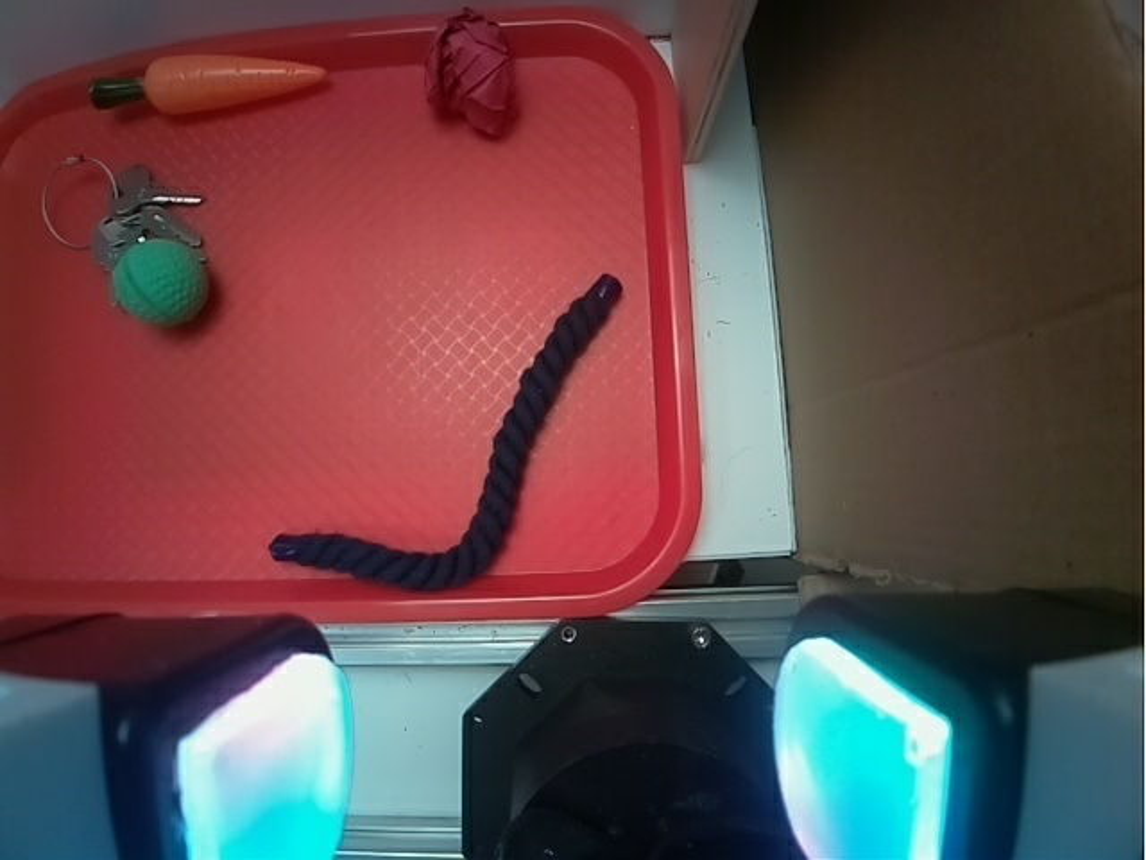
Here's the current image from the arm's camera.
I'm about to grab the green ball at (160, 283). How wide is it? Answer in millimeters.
45 mm
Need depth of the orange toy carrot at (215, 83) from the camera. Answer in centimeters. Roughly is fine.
31 cm
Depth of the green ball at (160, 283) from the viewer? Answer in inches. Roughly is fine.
11 in
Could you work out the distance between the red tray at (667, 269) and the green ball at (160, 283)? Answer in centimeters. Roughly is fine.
26 cm
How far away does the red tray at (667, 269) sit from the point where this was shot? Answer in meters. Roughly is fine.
0.30 m
